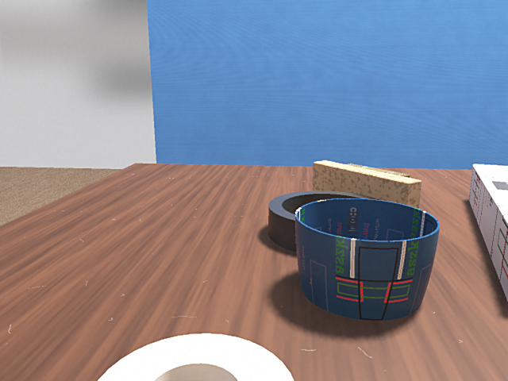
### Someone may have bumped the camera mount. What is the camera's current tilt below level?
14 degrees

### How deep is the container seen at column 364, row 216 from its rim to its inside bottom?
4 cm

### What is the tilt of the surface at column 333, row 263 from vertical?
4 degrees

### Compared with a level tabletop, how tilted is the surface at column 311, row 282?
82 degrees

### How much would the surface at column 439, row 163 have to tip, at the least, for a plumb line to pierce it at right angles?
90 degrees

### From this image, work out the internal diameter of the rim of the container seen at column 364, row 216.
8 cm

